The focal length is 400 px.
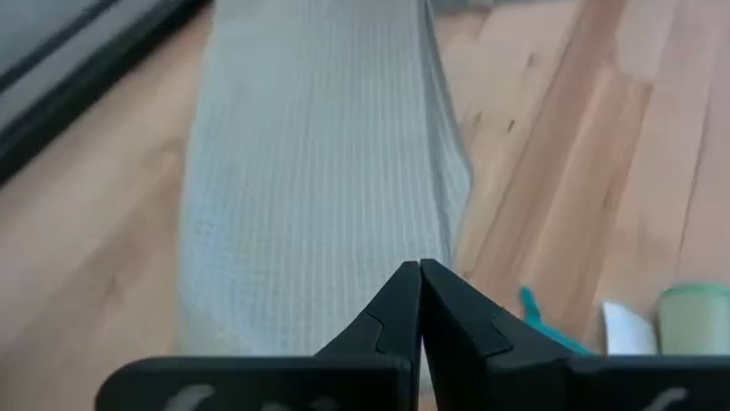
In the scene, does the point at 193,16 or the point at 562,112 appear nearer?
the point at 562,112

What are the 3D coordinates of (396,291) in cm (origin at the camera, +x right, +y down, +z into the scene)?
(0.7, 1.8, 8.4)

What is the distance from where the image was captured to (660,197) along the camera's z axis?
0.925ft

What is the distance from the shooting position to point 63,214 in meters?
0.287

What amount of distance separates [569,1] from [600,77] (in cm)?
10.0

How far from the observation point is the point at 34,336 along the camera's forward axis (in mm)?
249

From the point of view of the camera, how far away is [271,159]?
30.4 cm

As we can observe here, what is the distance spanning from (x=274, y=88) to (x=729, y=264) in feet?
1.174

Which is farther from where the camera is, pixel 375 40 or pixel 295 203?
pixel 375 40

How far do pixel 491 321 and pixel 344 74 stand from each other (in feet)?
1.006

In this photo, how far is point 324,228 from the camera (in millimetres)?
277

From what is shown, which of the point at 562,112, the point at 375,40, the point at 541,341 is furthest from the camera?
the point at 375,40

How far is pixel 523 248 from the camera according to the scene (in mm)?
267

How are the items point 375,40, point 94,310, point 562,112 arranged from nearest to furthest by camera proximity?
1. point 94,310
2. point 562,112
3. point 375,40

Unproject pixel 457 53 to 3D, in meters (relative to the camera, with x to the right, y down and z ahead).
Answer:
(0.082, -0.135, 0.353)

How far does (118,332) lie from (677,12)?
1.773 feet

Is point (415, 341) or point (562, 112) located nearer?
point (415, 341)

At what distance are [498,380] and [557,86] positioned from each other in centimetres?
34.1

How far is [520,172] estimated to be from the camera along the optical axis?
294 millimetres

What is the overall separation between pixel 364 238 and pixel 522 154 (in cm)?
13.9

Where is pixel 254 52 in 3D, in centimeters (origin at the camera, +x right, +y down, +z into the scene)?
(-9.8, -13.5, 35.8)

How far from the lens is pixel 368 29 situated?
369 millimetres

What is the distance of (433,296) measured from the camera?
0.084 meters
